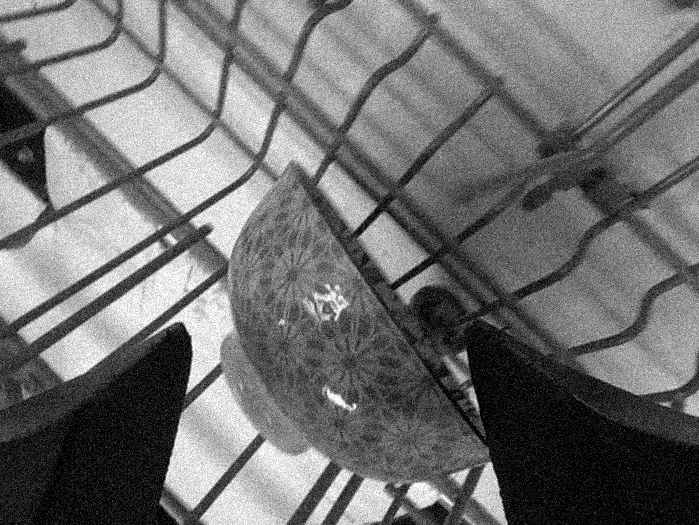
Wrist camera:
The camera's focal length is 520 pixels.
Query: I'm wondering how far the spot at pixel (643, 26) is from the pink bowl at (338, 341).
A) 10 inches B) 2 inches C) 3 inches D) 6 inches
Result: D)
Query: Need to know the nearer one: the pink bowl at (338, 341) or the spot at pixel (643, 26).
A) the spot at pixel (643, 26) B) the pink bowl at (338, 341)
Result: B)
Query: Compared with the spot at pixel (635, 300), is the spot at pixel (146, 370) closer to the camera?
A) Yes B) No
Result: A)
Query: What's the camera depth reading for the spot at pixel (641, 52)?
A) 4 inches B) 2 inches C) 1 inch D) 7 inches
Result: D)
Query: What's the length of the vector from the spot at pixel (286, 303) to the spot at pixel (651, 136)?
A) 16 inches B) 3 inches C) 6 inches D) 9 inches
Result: C)
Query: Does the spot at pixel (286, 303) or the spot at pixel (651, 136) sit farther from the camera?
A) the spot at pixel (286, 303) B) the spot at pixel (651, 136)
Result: B)
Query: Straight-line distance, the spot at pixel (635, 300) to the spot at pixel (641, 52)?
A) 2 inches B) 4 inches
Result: B)
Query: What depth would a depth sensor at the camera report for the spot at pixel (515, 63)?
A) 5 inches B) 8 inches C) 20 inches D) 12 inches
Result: B)
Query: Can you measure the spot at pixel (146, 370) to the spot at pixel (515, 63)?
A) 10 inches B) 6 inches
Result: B)
